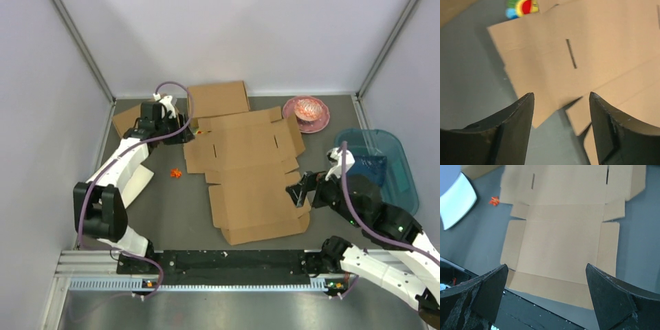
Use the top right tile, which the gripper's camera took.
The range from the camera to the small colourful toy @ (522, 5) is 0.258 m.
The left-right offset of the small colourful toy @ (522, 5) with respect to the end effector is 0.064 m to the left.
